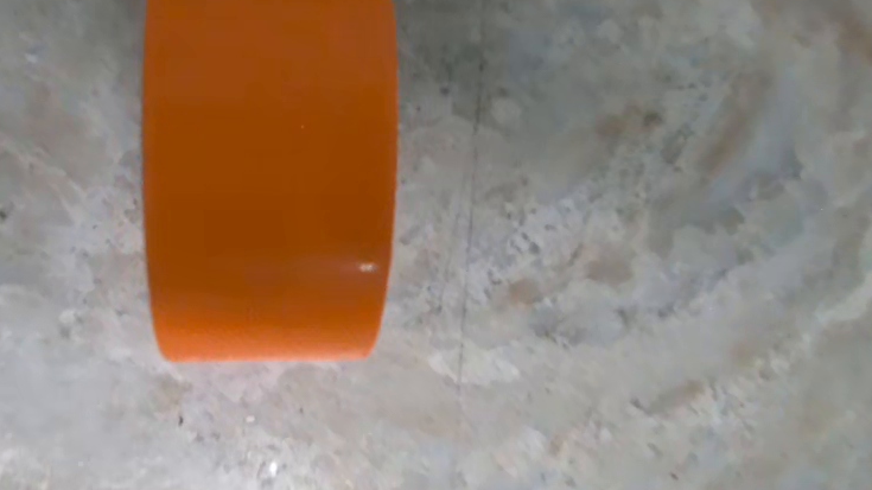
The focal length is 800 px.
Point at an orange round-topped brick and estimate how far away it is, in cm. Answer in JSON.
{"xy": [267, 0], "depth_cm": 10.4}
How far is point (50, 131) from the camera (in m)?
0.133
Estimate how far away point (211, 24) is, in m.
0.102
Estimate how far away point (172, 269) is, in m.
0.104
